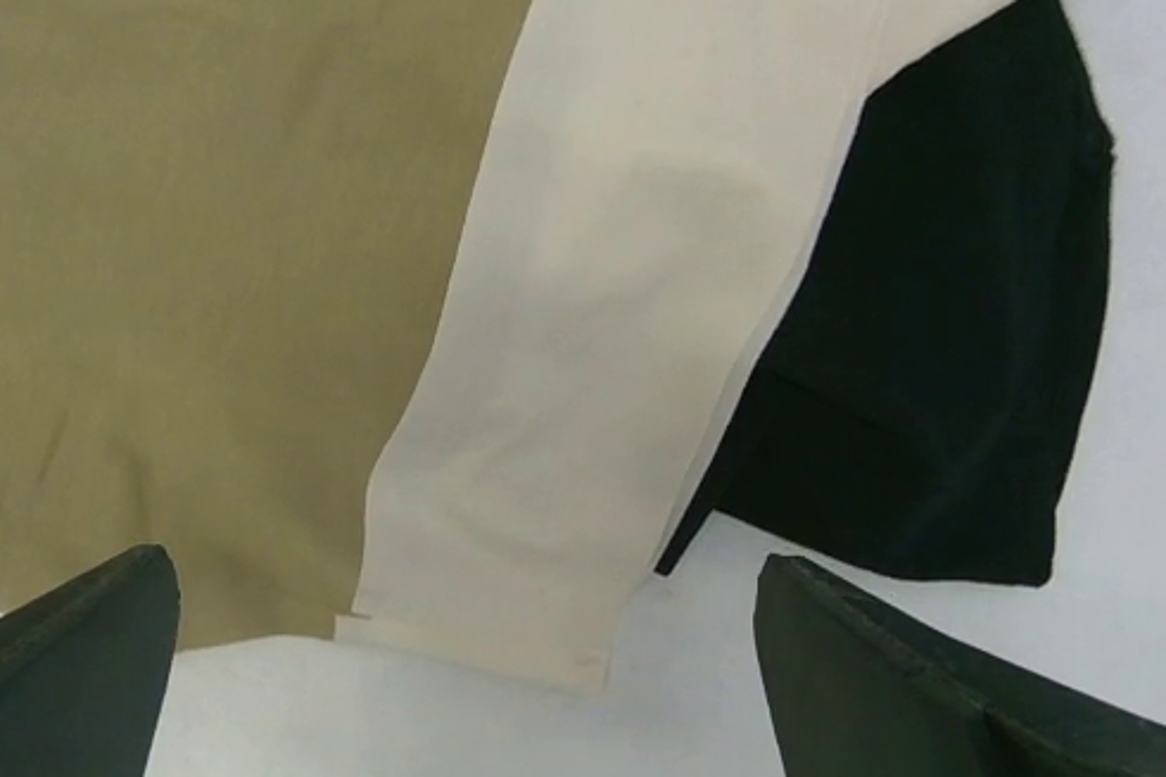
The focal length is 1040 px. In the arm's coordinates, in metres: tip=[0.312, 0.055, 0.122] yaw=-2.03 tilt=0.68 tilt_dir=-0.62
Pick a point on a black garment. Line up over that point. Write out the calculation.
Black garment: at (894, 457)
Going straight down, the gripper lands at: (416, 442)
Offset right in the image ≈ 0.117 m
Offset up in the image ≈ -0.006 m
Image right, in the arm's axes = (cos(yaw), sin(yaw)) = (cos(-2.03), sin(-2.03)) = (-0.443, -0.896)
Image up, in the arm's axes = (-sin(yaw), cos(yaw)) = (0.896, -0.443)
Move = offset right × image right + offset up × image up = 0.117 × (-0.443, -0.896) + (-0.006) × (0.896, -0.443) = (-0.057, -0.102) m
Target = tip + move = (0.312, 0.055) + (-0.057, -0.102) = (0.255, -0.047) m
Length of the move = √((-0.057)² + (-0.102)²) = 0.117 m
Lined up already (within 0.02 m)? 0.117 ≥ 0.02, so no
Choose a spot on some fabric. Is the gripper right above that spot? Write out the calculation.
Fabric: at (124, 207)
Going straight down, the gripper lands at: (416, 442)
Offset right in the image ≈ -0.061 m
Offset up in the image ≈ 0.052 m
Image right, in the arm's axes = (cos(yaw), sin(yaw)) = (cos(-2.03), sin(-2.03)) = (-0.443, -0.896)
Image up, in the arm's axes = (-sin(yaw), cos(yaw)) = (0.896, -0.443)
Move = offset right × image right + offset up × image up = -0.061 × (-0.443, -0.896) + 0.052 × (0.896, -0.443) = (0.074, 0.032) m
Target = tip + move = (0.312, 0.055) + (0.074, 0.032) = (0.386, 0.087) m
Length of the move = √(0.074² + 0.032²) = 0.081 m
Lined up (within 0.02 m)? 0.081 ≥ 0.02, so no
